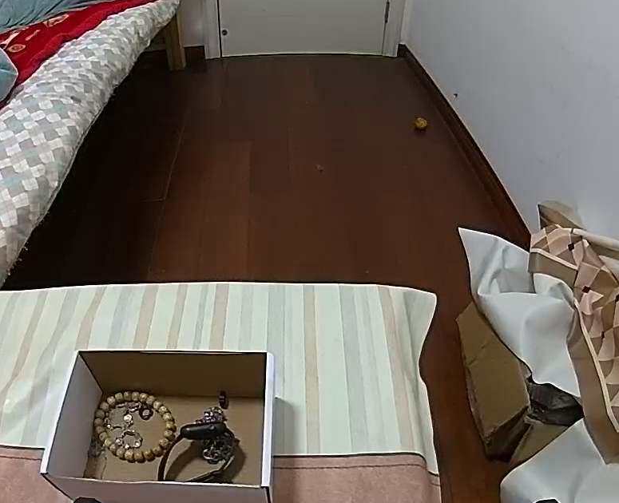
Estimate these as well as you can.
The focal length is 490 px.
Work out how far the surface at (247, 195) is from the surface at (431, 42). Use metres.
~1.069 metres

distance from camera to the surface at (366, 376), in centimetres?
44.5 centimetres or so.

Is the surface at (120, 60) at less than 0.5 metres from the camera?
no

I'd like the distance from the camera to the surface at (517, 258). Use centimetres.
89.3 centimetres from the camera.

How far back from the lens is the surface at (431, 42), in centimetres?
Maybe 183.6 centimetres.

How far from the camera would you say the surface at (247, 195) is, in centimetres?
136.5 centimetres, roughly.

